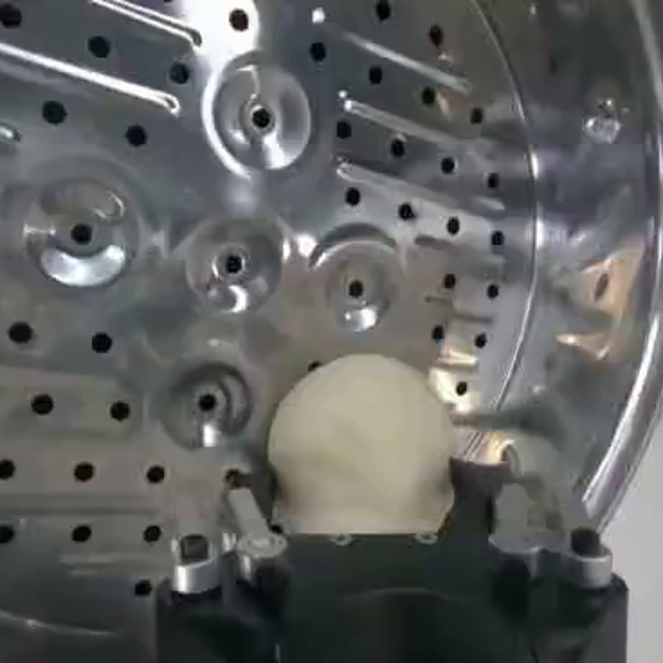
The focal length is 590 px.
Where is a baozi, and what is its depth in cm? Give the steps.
Position in the image: (361, 438)
Edges: (267, 445), (453, 445)
Apparent span = 453 − 267 = 186 px
Physical span ≈ 6.7 cm
Distance = focal length × physical span / apparent span = 590 × 6.7 / 186 = 21.3 cm
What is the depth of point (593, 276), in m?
0.235
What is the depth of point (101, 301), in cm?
19.4
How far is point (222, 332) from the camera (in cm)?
21.2
